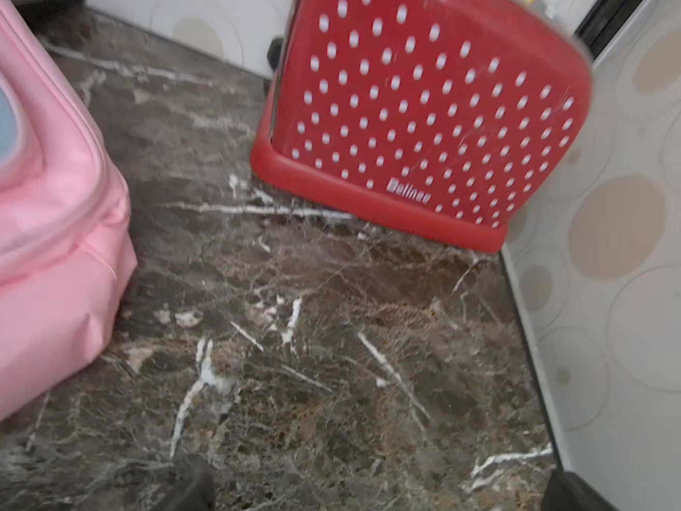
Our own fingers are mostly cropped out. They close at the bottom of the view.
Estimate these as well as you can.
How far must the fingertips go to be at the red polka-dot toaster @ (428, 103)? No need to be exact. Close to 26 cm.
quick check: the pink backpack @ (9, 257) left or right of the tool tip Easy: left.
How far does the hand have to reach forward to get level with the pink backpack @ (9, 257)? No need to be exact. 10 cm from the fingertips.
